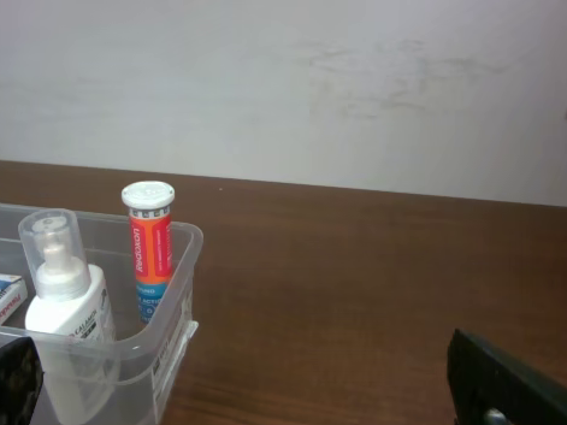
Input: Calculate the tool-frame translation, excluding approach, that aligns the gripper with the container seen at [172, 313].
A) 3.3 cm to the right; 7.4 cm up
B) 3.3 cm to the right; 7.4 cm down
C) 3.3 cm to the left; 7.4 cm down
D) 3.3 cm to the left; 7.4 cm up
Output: C) 3.3 cm to the left; 7.4 cm down
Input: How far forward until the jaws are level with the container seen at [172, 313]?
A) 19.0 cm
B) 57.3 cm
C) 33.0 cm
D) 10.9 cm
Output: D) 10.9 cm
